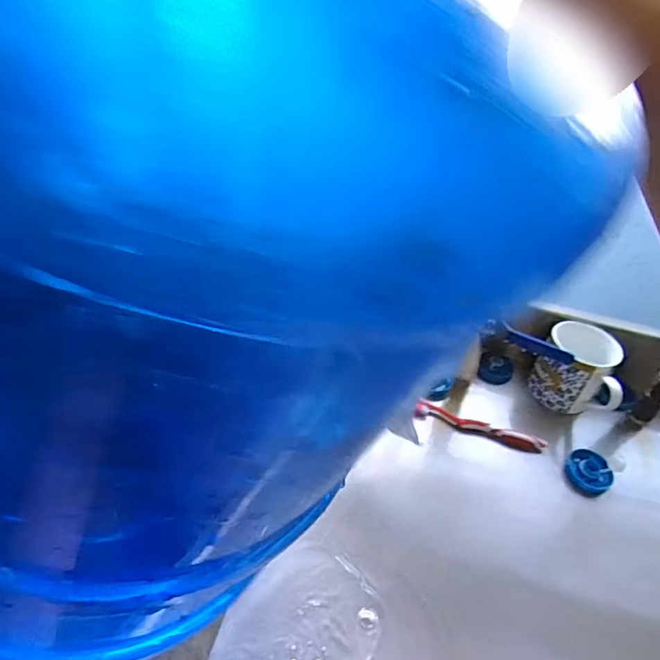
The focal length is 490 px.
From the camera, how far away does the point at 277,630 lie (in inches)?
18.35

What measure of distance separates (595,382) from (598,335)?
0.078 meters

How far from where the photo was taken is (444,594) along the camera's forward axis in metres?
0.496

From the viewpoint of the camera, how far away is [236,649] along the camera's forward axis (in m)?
0.451

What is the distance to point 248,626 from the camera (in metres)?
0.464

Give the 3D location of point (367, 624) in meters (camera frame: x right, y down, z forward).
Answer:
(0.036, 0.286, 0.479)

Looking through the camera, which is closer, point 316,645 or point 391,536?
point 316,645

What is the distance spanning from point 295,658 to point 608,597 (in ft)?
1.558

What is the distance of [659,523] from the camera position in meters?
0.651

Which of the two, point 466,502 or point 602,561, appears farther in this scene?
point 602,561

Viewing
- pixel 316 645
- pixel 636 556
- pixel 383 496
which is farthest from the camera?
pixel 636 556

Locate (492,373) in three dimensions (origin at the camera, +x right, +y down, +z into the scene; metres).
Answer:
(0.239, 0.064, 0.725)

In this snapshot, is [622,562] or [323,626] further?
[622,562]

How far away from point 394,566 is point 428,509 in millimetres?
90

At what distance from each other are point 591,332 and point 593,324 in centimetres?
1.1

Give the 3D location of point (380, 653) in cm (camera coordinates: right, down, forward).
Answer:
(4.8, 30.4, 46.3)

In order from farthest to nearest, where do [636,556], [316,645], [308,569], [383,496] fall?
[636,556] > [383,496] > [308,569] > [316,645]

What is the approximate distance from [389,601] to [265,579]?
12.6cm

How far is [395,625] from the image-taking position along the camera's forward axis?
0.479 meters

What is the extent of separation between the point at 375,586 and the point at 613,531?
1.294ft

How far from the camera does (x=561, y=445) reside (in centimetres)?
71.0

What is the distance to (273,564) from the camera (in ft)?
1.659

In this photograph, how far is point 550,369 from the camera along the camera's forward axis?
66.5cm
